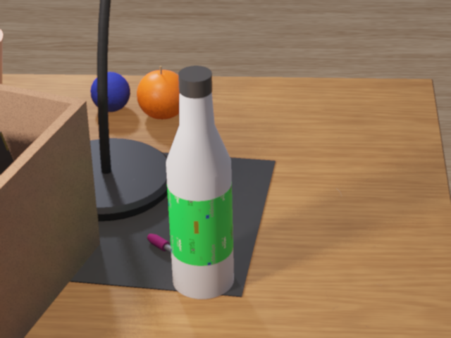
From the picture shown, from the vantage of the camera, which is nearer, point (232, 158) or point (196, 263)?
point (196, 263)

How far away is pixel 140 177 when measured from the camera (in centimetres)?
135.0

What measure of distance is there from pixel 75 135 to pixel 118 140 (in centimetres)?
23.6

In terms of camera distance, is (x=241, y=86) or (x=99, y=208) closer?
(x=99, y=208)

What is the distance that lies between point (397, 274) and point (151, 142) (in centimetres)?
36.2

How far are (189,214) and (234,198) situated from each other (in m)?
0.200

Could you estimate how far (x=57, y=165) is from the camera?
115.6 centimetres

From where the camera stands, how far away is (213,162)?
3.693 ft

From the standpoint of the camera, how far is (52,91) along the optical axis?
1.551m

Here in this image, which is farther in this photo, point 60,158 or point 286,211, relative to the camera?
point 286,211

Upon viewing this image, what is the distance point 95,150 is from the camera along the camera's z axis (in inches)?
55.01

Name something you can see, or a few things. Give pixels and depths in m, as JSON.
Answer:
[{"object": "ball", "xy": [115, 91], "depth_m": 1.475}]

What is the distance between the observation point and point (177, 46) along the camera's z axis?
316.1 cm

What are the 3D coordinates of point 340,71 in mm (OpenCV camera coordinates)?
(279, -238, 3033)

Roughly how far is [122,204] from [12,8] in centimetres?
217.0

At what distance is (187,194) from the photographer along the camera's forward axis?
3.728 ft

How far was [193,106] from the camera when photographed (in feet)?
3.614

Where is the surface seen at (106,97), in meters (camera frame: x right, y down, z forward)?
(-0.125, -0.075, 1.307)
